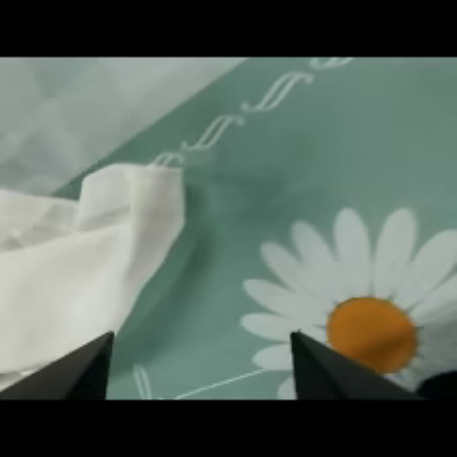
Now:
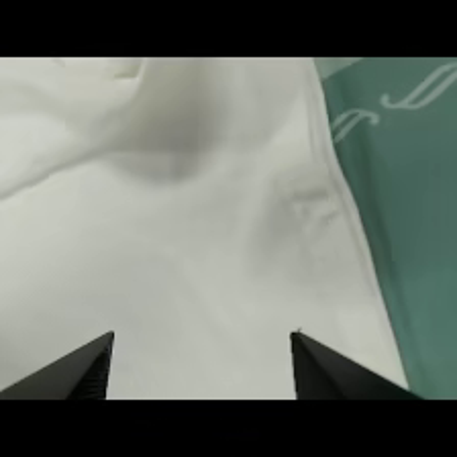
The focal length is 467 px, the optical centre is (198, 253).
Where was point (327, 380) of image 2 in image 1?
on the gripper
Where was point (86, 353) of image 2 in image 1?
on the gripper
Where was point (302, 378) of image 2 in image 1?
on the gripper
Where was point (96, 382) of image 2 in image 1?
on the gripper
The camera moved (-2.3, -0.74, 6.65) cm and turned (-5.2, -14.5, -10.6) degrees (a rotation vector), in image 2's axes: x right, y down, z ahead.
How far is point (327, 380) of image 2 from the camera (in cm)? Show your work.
Same point in image 1: it moves with the camera, so can't triangulate
Estimated depth ≈ 15.6 cm
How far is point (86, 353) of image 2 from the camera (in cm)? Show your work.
Same point in image 1: it moves with the camera, so can't triangulate
Estimated depth ≈ 16.8 cm
